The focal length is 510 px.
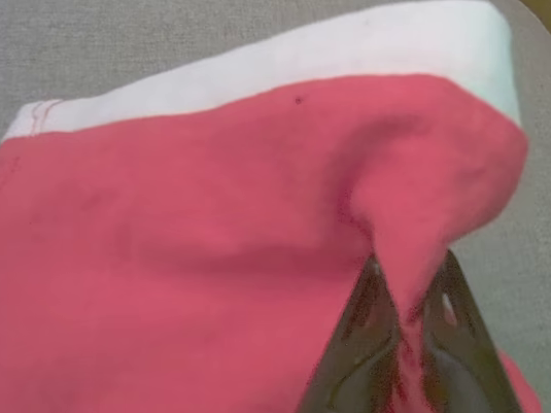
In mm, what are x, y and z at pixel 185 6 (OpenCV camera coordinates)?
(-42, -99, 271)

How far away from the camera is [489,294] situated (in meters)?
0.196

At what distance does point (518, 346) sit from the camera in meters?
0.186

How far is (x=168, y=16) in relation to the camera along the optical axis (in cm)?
26.6

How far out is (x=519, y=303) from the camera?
0.641ft

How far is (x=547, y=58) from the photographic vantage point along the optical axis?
0.967ft

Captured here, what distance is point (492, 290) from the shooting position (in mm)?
197

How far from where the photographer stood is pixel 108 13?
0.263m

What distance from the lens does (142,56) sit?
247 millimetres

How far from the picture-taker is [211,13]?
0.270 m
